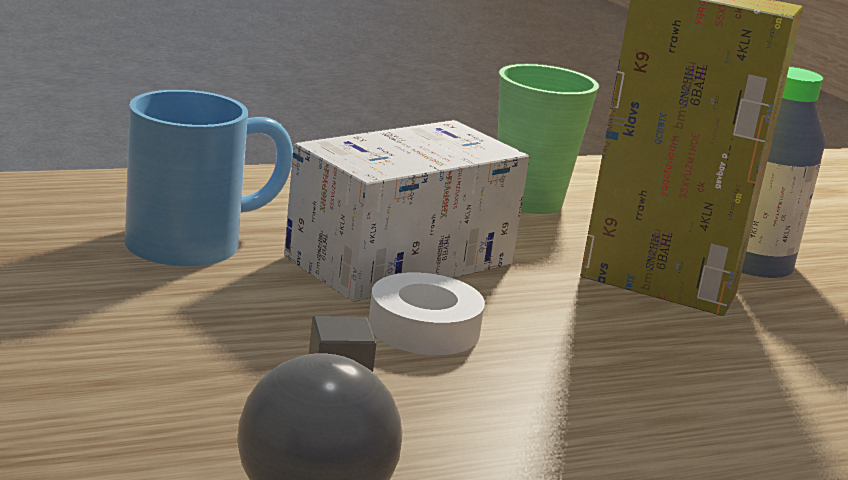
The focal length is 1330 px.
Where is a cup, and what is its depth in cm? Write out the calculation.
Position in the image: (545, 127)
Opposite edges: (498, 129), (579, 149)
Size in pixels = sqrt((579 - 498)^2 + (149 - 129)^2) = 83 px
Real size ≈ 5.6 cm
Depth = focal length * real size / size in pixels = 1330 * 5.6 / 83 = 89.7 cm
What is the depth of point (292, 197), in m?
0.763
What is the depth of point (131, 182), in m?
0.747
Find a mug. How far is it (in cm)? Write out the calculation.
Position in the image: (193, 175)
Opposite edges: (206, 264), (212, 93)
Size in pixels = sqrt((212 - 206)^2 + (264 - 93)^2) = 171 px
Real size ≈ 10.2 cm
Depth = focal length * real size / size in pixels = 1330 * 10.2 / 171 = 79.3 cm
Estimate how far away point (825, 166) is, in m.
1.073
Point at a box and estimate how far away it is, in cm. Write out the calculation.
Position in the image: (688, 146)
Opposite edges: (608, 125), (766, 161)
Size in pixels = sqrt((766 - 608)^2 + (161 - 125)^2) = 162 px
Real size ≈ 9.1 cm
Depth = focal length * real size / size in pixels = 1330 * 9.1 / 162 = 74.7 cm
